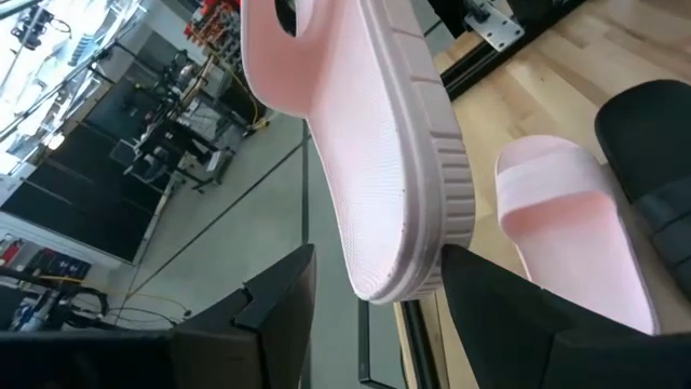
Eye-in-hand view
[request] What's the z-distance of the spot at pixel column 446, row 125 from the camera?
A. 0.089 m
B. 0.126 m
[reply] B. 0.126 m
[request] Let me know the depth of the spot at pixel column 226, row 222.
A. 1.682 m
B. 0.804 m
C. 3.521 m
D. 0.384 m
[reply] C. 3.521 m
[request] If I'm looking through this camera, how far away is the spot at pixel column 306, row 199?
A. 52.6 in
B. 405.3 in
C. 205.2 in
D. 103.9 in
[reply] D. 103.9 in
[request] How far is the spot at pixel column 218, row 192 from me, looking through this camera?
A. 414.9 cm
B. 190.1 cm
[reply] A. 414.9 cm
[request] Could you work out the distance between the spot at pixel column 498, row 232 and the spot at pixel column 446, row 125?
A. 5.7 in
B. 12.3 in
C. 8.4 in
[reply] B. 12.3 in
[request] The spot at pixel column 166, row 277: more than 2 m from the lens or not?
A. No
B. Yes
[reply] B. Yes
